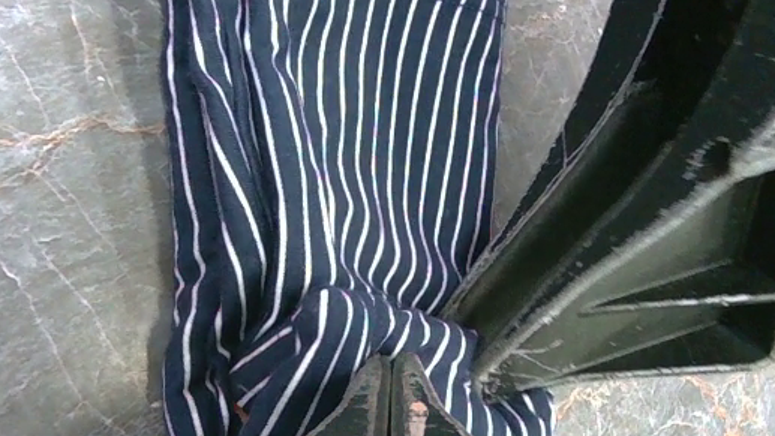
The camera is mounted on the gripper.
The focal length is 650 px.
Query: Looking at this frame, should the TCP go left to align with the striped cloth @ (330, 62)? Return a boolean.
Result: true
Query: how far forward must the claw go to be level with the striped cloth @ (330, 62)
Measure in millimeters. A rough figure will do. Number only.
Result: 73
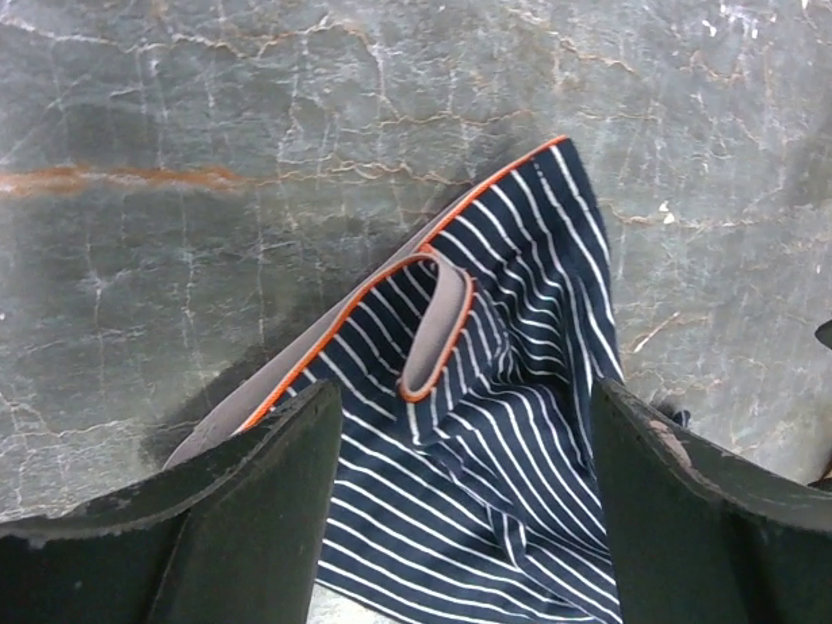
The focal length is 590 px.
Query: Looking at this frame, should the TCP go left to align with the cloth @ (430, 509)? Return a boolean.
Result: true
